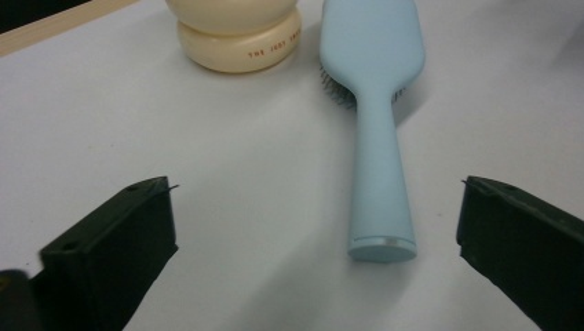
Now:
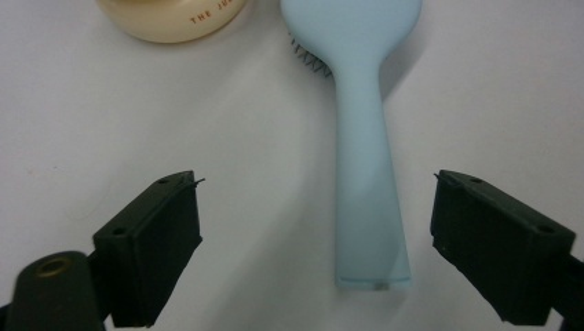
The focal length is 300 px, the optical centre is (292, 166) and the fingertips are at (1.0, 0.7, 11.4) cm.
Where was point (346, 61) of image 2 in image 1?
[365, 87]
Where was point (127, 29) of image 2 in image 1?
[195, 57]
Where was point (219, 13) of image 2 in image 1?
[270, 53]
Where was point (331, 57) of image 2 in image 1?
[353, 83]
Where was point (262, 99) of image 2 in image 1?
[294, 119]
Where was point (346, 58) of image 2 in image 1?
[365, 85]
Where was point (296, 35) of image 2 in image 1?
[327, 66]
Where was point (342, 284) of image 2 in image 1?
[354, 246]
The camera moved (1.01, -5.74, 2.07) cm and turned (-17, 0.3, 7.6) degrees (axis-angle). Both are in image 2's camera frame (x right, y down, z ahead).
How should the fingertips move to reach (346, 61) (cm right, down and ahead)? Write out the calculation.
Same point in image 1: (365, 87)
Lens distortion: small
With the camera's turn undone = (365, 87) rotated by (17, -0.3, -7.6) degrees = (354, -30)
Shift in y = -30 - 61 = -91 px
Pixels from centre = -30 - 166 = -196 px
Depth = (focal length * move down - pixels from centre * move ahead) / shift = (300 * (-5.74) - (-196) * 2.07) / (-91) = (-1722 - (-405.72)) / (-91) = -1316.28 / (-91) = 14.5 cm
Right of the camera = (x - centre x) * depth / focal length = (346 - 292) * 14.5 / 300 = 2.6 cm
Down from the camera = (y - centre y) * depth / focal length = (61 - 166) * 14.5 / 300 = -5.1 cm
Offset = (right, down, depth) - fingertips = (2.6, -5.1, 14.5) - (1.0, 0.7, 11.4) = (1.6, -5.8, 3.1) cm
Would closing now pinch that exact spot? no
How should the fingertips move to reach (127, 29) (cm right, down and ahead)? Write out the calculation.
Same point in image 1: (195, 57)
Lens distortion: small
With the camera's turn undone = (195, 57) rotated by (17, -0.3, -7.6) degrees = (154, -42)
Shift in y = -42 - 29 = -71 px
Pixels from centre = -42 - 166 = -208 px
Depth = (focal length * move down - pixels from centre * move ahead) / shift = (300 * (-5.74) - (-208) * 2.07) / (-71) = (-1722 - (-430.56)) / (-71) = -1291.44 / (-71) = 18.2 cm
Right of the camera = (x - centre x) * depth / focal length = (127 - 292) * 18.2 / 300 = -10.0 cm
Down from the camera = (y - centre y) * depth / focal length = (29 - 166) * 18.2 / 300 = -8.3 cm
Offset = (right, down, depth) - fingertips = (-10.0, -8.3, 18.2) - (1.0, 0.7, 11.4) = (-11.0, -9.0, 6.8) cm
Would closing now pinch that exact spot? no
